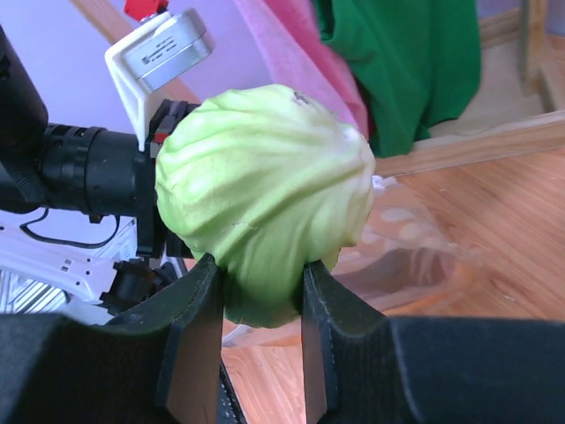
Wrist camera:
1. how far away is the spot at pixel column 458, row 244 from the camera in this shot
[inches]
The depth of the spot at pixel column 458, row 244 is 17.1 inches.
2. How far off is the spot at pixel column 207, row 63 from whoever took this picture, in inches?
The spot at pixel column 207, row 63 has a depth from the camera of 27.8 inches.
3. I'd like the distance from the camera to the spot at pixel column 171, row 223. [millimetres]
The spot at pixel column 171, row 223 has a depth from the camera of 118 millimetres.
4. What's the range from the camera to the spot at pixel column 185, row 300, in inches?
In camera coordinates, the spot at pixel column 185, row 300 has a depth of 3.4 inches.
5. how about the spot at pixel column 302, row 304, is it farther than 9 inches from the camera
Nope.
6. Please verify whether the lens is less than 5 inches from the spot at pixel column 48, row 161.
Nope.
